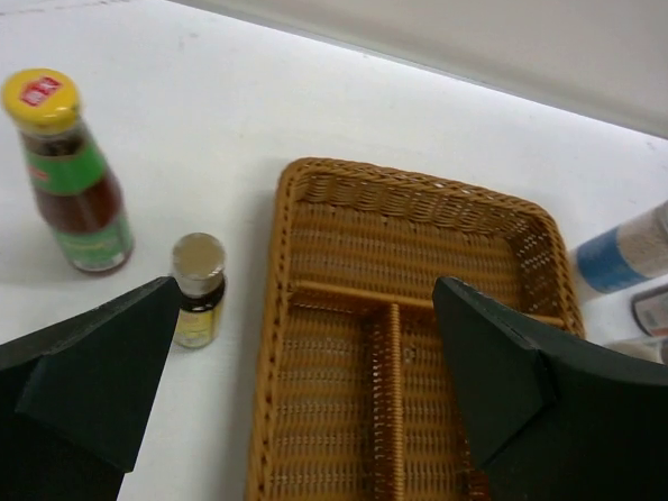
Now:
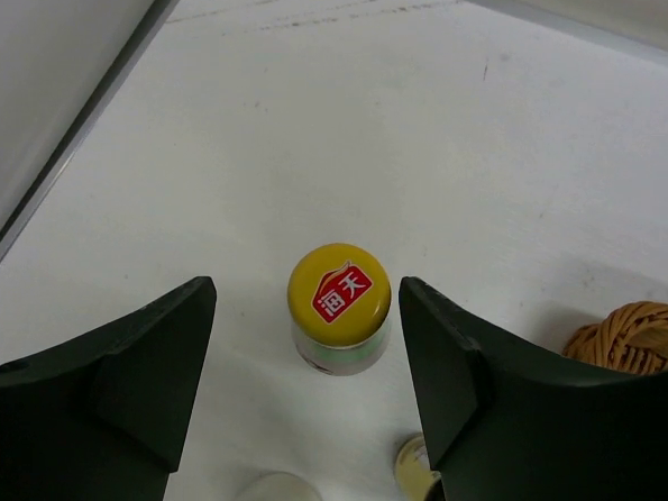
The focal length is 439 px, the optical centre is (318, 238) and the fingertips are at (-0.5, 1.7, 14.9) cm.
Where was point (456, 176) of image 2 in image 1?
[173, 117]
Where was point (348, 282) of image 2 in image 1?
[45, 85]
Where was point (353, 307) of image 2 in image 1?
[52, 98]
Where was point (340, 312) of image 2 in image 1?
[42, 102]
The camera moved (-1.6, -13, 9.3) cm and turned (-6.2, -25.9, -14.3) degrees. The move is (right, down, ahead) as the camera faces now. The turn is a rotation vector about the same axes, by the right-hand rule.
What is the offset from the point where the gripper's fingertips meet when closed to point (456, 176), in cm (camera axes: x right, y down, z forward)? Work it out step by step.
Same point in image 1: (173, 117)
Lens distortion: small
Corrected for the turn = (173, 117) rotated by (6.2, 25.9, 14.3) degrees = (414, 60)
Disparity in y = 60 − 176 = -116 px
Pixels from centre = 60 − 238 = -178 px
Depth = (focal length × move down − pixels from centre × move ahead) / disparity = (439 × (-13) − (-178) × 9.3) / (-116) = (-5707 − (-1655.4)) / (-116) = -4051.6 / (-116) = 34.9 cm
Right of the camera = (x − centre x) × depth / focal length = (456 − 318) × 34.9 / 439 = 11.0 cm
Down from the camera = (y − centre y) × depth / focal length = (176 − 238) × 34.9 / 439 = -4.9 cm
Offset = (right, down, depth) − fingertips = (11.0, -4.9, 34.9) − (-0.5, 1.7, 14.9) = (11.5, -6.6, 20.0) cm
Between the fingers? no
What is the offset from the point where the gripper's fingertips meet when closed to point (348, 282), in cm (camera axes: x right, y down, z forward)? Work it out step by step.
Same point in image 1: (45, 85)
Lens distortion: small
Corrected for the turn = (45, 85) rotated by (6.2, 25.9, 14.3) degrees = (309, 20)
Disparity in y = 20 − 282 = -262 px
Pixels from centre = 20 − 238 = -218 px
Depth = (focal length × move down − pixels from centre × move ahead) / disparity = (439 × (-13) − (-218) × 9.3) / (-262) = (-5707 − (-2027.4)) / (-262) = -3679.6 / (-262) = 14.0 cm
Right of the camera = (x − centre x) × depth / focal length = (348 − 318) × 14.0 / 439 = 1.0 cm
Down from the camera = (y − centre y) × depth / focal length = (282 − 238) × 14.0 / 439 = 1.4 cm
Offset = (right, down, depth) − fingertips = (1.0, 1.4, 14.0) − (-0.5, 1.7, 14.9) = (1.5, -0.3, -0.9) cm
Between the fingers? yes
